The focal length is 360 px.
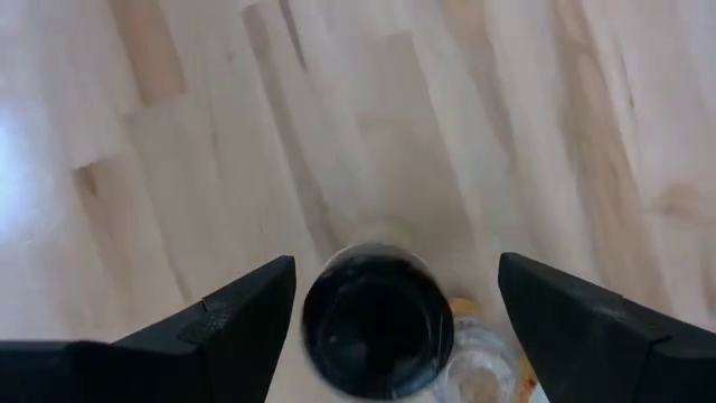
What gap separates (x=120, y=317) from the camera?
0.725 feet

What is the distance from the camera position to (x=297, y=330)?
21.1 cm

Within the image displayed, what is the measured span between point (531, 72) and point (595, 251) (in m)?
0.10

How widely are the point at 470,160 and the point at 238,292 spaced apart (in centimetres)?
15.4

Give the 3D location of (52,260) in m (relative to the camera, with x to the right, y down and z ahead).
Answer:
(-0.192, 0.035, 0.222)

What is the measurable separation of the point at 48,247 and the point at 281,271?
8.57 inches

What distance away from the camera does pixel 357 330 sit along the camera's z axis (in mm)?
100

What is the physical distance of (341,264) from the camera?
0.344 ft

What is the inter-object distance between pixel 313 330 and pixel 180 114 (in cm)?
16.7

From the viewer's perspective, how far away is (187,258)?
21.5cm

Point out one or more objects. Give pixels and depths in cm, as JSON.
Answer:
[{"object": "black-capped jar", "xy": [378, 322], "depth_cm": 9.9}]

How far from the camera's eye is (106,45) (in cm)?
21.1

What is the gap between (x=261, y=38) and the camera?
0.668ft

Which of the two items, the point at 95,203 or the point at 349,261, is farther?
the point at 95,203

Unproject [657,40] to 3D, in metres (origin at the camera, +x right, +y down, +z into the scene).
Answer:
(0.154, -0.085, 0.187)

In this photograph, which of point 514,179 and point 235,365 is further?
point 514,179

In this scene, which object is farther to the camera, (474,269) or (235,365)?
(474,269)

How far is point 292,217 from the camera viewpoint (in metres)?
0.21
